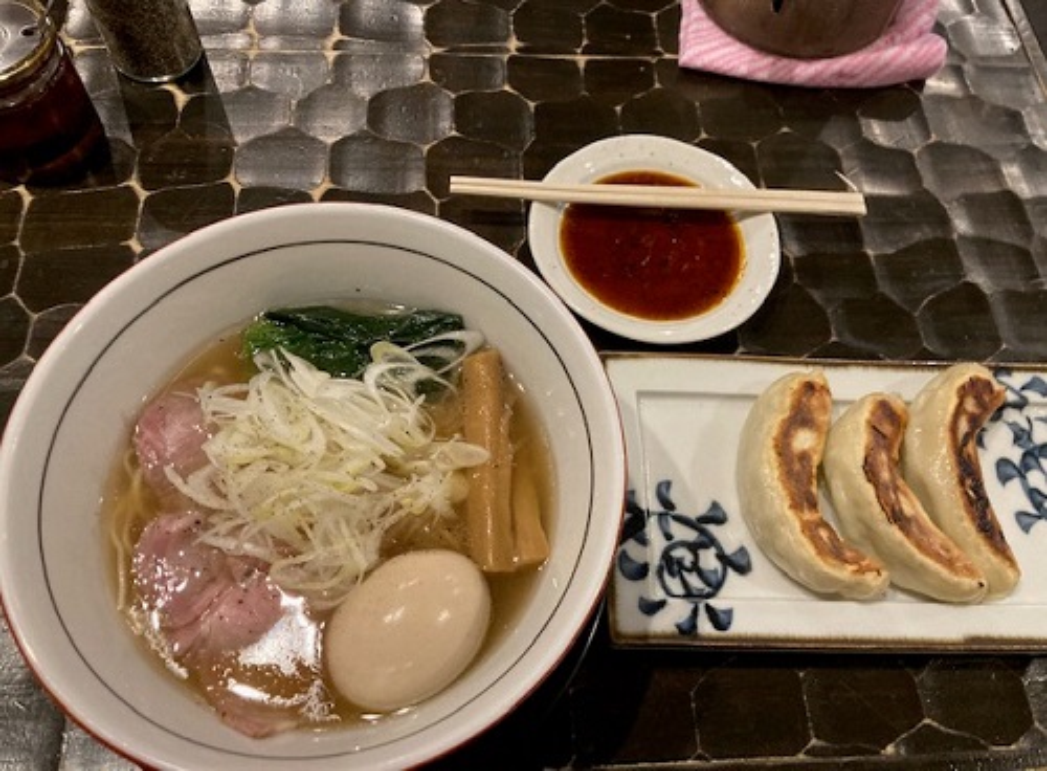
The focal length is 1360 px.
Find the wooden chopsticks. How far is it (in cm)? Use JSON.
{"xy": [664, 197], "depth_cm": 65.9}
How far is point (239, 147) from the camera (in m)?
0.69
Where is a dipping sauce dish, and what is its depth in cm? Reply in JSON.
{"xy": [654, 246], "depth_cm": 66.5}
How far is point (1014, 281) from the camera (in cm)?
68.4
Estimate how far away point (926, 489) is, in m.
0.58
